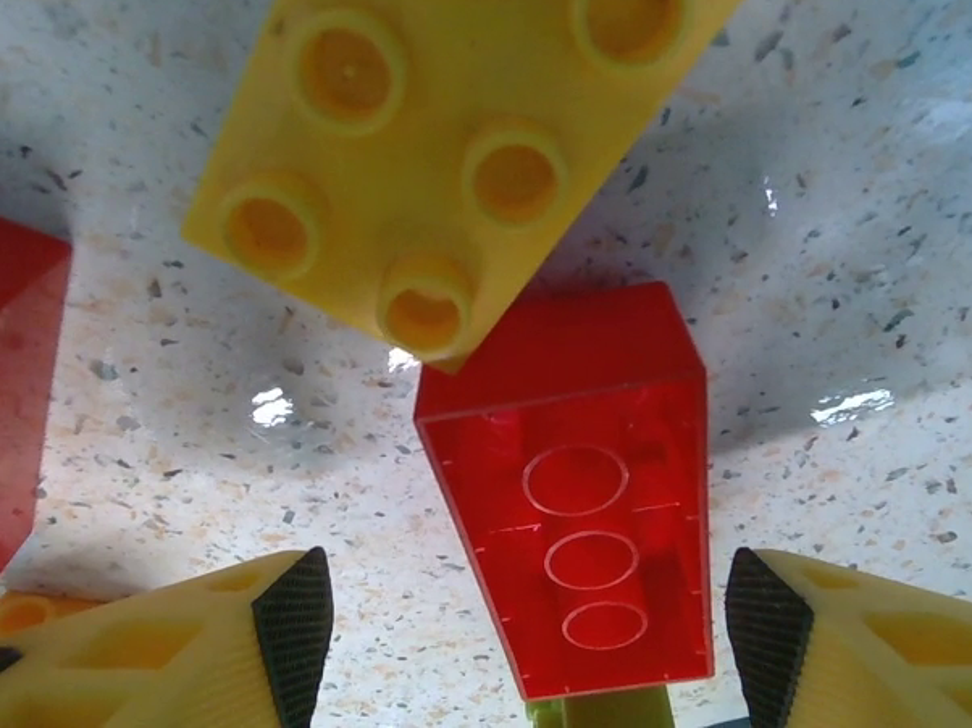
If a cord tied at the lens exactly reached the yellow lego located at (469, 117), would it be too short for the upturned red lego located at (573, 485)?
yes

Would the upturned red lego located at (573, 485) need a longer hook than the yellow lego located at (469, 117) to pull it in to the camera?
yes

